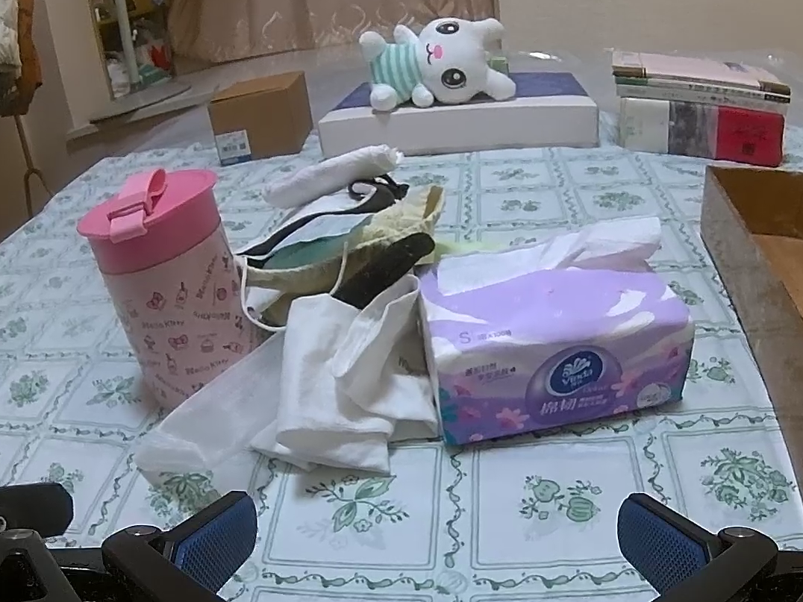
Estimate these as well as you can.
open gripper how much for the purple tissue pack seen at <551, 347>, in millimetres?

79 mm.

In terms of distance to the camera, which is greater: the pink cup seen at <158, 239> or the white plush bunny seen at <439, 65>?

The white plush bunny.

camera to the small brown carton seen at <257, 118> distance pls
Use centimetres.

70.4 cm.

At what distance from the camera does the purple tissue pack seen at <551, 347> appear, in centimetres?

25.7 cm.

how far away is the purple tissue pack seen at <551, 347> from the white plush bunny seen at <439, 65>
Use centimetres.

50.7 cm.

